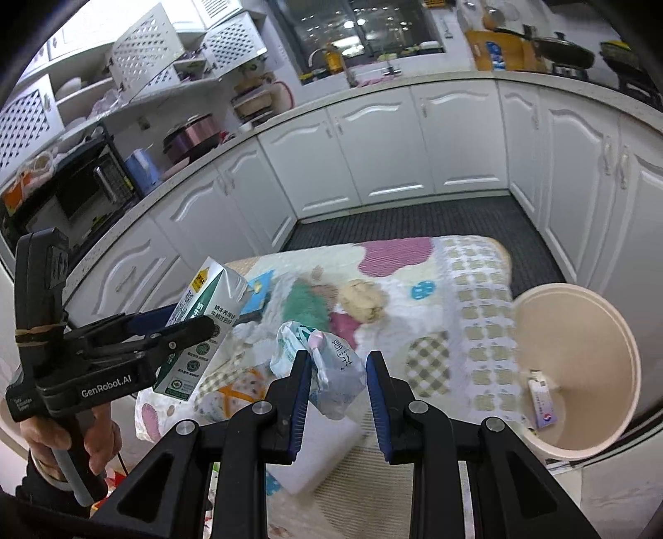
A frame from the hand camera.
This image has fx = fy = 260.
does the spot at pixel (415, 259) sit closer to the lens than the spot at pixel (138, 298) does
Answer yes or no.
yes
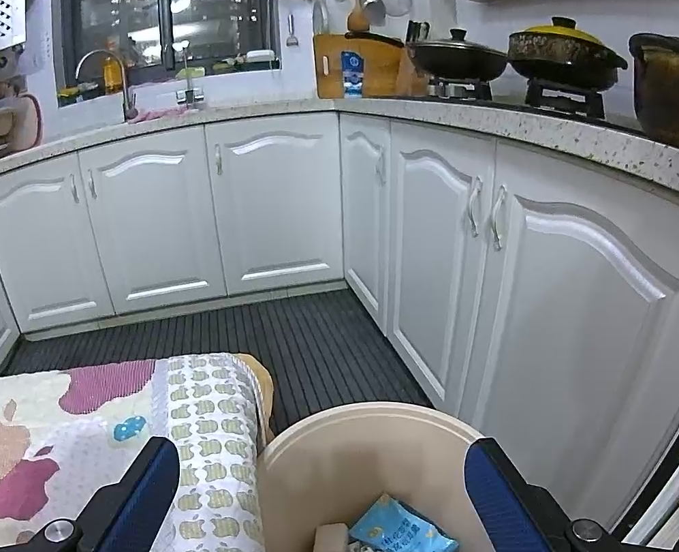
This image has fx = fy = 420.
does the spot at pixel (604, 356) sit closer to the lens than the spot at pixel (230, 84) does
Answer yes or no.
yes
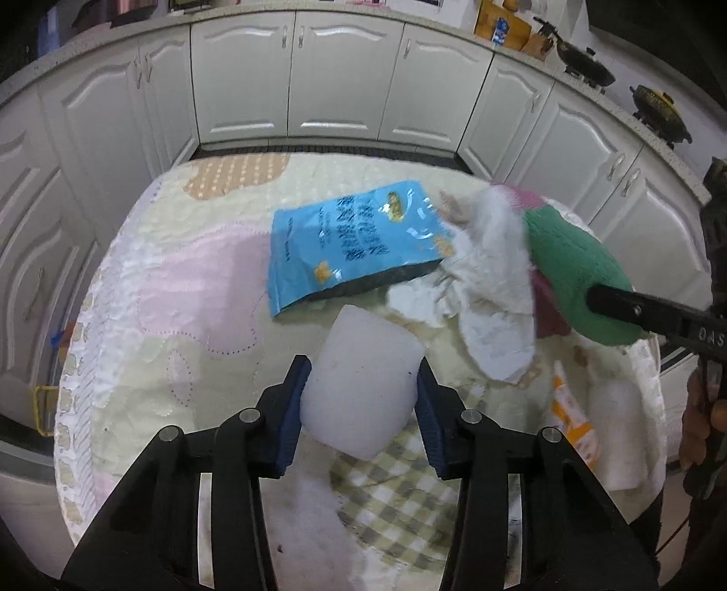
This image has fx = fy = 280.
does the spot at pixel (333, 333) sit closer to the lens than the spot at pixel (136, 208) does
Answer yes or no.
yes
